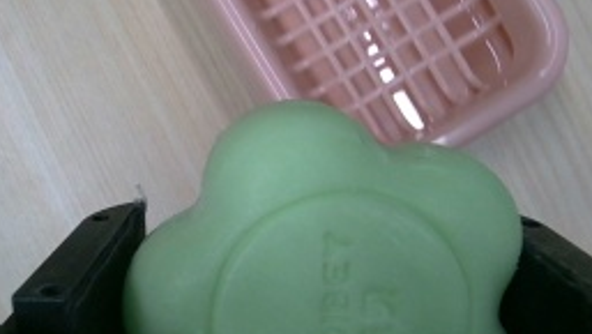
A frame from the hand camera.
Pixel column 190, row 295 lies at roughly 7.0 centimeters from the camera.
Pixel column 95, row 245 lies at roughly 7.5 centimeters from the camera.
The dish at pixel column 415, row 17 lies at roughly 16.7 centimeters from the camera.
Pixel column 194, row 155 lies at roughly 17.3 centimeters from the camera.
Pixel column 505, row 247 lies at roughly 7.8 centimeters from the camera.
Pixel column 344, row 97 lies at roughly 16.4 centimeters from the camera.
